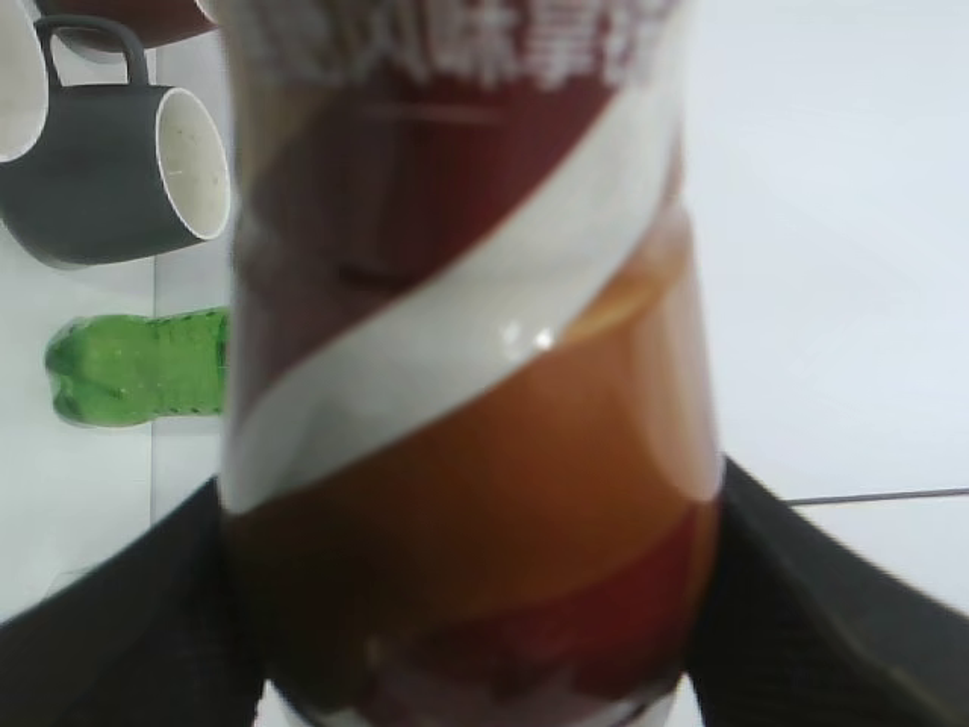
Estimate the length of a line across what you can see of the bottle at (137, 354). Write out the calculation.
Actual size ≈ 5.5 cm
Edges: (135, 317), (141, 421)
Size in pixels = √((141 - 135)² + (421 - 317)²) = 104 px
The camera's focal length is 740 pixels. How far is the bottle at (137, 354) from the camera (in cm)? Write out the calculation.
Depth = focal length × actual size / size in pixels = 740 × 5.5 / 104 = 39.1 cm
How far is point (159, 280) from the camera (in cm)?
49.7
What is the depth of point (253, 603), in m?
0.082
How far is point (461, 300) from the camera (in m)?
0.067
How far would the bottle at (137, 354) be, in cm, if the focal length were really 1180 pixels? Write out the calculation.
Depth = focal length × actual size / size in pixels = 1180 × 5.5 / 104 = 62.4 cm
